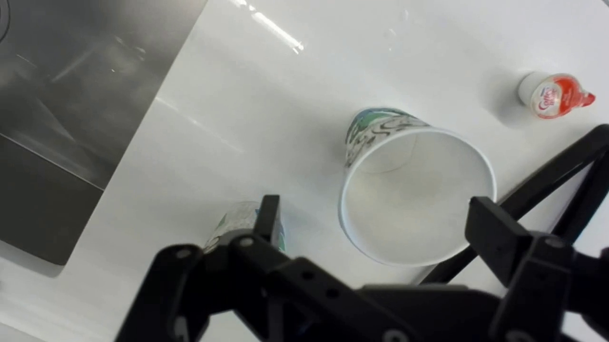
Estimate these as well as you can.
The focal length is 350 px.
Prompt: In which direction, left or right, would the cup travel across the frame if it were taken away from the middle?
Response: right

Prompt: To slide the cup toward the small red-tipped bottle at column 553, row 94, which way do I push it, right or left, from the camera's view?
Response: right

Prompt: Could the gripper sweep through the whole right half of the photo and hit the small red-tipped bottle at column 553, row 94?
Response: yes

Prompt: If the picture loses rows of pixels from its top, does the small red-tipped bottle at column 553, row 94 outlast the cup?
Response: no

